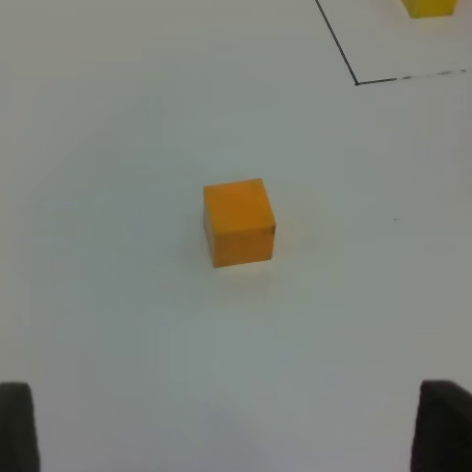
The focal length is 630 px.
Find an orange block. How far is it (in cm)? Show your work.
Pixel: (241, 224)
Opposite edges: (233, 183), (246, 262)
Apparent size = sqrt((246 - 233)^2 + (262 - 183)^2) = 80 px
Real size ≈ 5.4 cm
Distance = focal length * real size / apparent size = 630 * 5.4 / 80 = 42.5 cm
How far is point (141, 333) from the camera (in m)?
0.398
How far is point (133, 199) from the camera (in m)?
0.467
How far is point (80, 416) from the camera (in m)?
0.366
